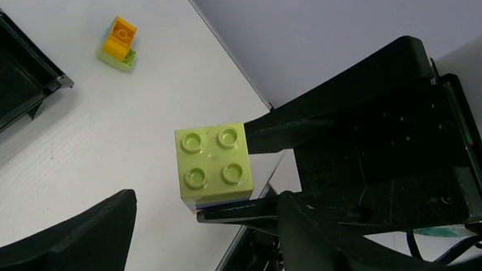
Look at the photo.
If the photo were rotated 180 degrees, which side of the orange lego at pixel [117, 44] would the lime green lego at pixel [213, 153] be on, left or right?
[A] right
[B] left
B

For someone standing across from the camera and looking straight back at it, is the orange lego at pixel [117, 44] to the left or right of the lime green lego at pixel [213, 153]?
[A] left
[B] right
B

